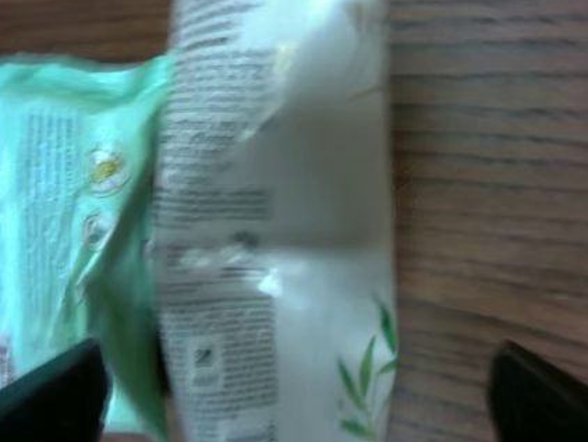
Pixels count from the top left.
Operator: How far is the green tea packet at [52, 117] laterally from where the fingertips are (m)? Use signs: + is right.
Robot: -0.066
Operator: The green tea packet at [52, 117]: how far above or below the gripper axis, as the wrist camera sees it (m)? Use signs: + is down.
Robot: -0.041
